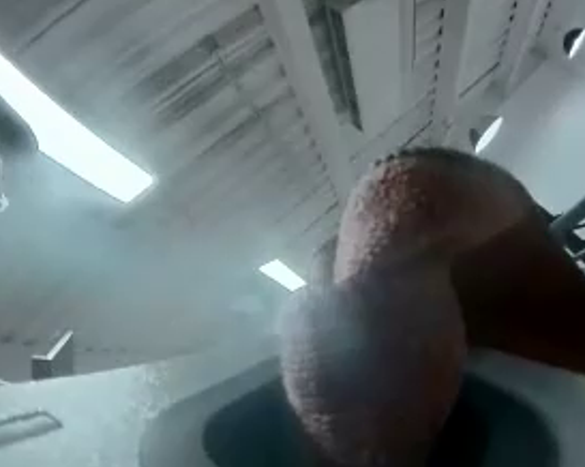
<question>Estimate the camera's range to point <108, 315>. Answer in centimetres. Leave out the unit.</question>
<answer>325</answer>
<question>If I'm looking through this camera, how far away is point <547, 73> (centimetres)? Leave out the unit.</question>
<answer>456</answer>
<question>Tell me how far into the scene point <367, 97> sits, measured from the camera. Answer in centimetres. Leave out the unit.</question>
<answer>249</answer>
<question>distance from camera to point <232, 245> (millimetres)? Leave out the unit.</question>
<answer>3696</answer>
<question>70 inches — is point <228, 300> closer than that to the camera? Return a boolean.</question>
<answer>False</answer>
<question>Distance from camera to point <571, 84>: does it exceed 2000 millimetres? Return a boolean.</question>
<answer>True</answer>
